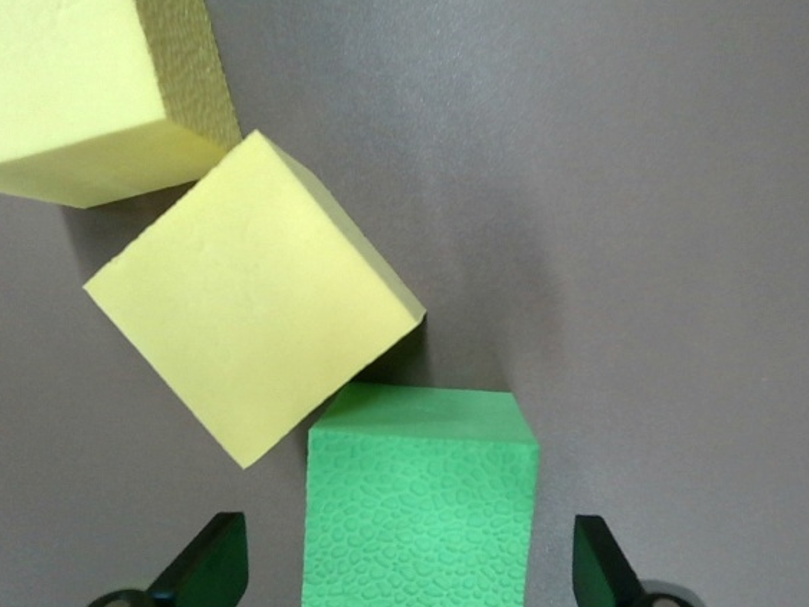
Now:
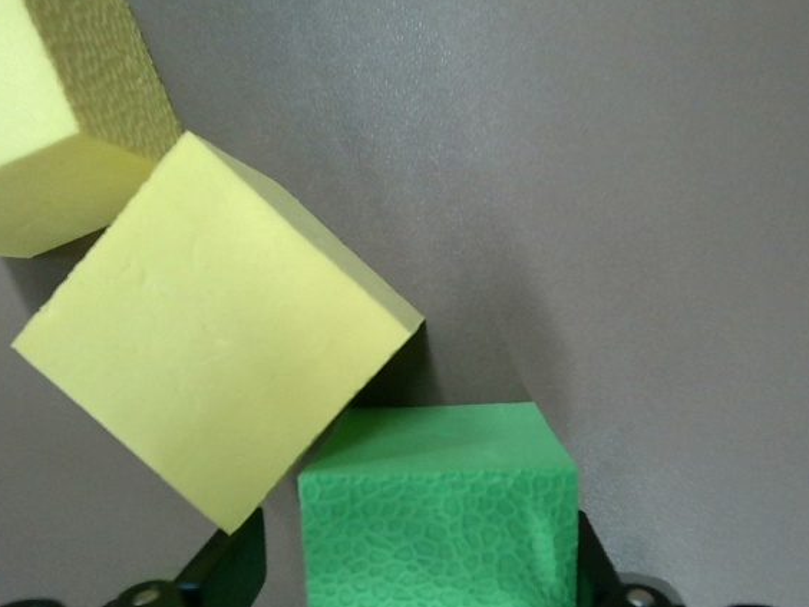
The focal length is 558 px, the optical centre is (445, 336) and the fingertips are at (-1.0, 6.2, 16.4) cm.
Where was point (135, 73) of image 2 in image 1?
[205, 63]
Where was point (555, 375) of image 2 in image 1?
[533, 374]
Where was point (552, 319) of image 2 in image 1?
[538, 324]
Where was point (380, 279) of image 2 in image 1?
[394, 272]
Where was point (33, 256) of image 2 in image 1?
[88, 207]
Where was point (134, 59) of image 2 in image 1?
[205, 50]
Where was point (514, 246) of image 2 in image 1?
[512, 259]
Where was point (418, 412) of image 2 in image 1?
[410, 391]
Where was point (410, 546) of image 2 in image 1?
[396, 497]
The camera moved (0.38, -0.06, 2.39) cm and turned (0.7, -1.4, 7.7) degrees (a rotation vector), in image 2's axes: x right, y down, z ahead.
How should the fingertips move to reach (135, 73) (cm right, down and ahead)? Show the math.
Match in image 1: (205, 63)
Lens distortion: small
Without the rotation = (205, 63) rotated by (-0.7, 1.4, -7.7) degrees = (189, 107)
Shift in x = 189 - 135 = 54 px
Pixels from centre = 189 - 445 = -256 px
Depth = (focal length * move right - pixels from centre * move ahead) / shift = (558 * 0.38 - (-256) * 2.39) / 54 = (212.04 - (-611.84)) / 54 = 823.88 / 54 = 15.3 cm
Right of the camera = (x - centre x) * depth / focal length = (135 - 445) * 15.3 / 558 = -8.5 cm
Down from the camera = (y - centre y) * depth / focal length = (73 - 336) * 15.3 / 558 = -7.2 cm
From the fingertips = (right, down, depth) - fingertips = (-8.5, -7.2, 15.3) - (-1.0, 6.2, 16.4) = (-7.5, -13.4, -1.1) cm
Between the fingers? no
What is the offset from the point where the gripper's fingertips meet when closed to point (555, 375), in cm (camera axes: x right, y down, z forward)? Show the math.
Match in image 1: (533, 374)
Lens distortion: small
Without the rotation = (533, 374) rotated by (-0.7, 1.4, -7.7) degrees = (552, 368)
Shift in y = 368 - 375 = -7 px, too small to triangulate
Depth: about 17.7 cm
Right of the camera = (x - centre x) * depth / focal length = (555 - 445) * 17.7 / 558 = 3.5 cm
Down from the camera = (y - centre y) * depth / focal length = (375 - 336) * 17.7 / 558 = 1.2 cm
From the fingertips = (right, down, depth) - fingertips = (3.5, 1.2, 17.7) - (-1.0, 6.2, 16.4) = (4.5, -5.0, 1.3) cm
Between the fingers? no
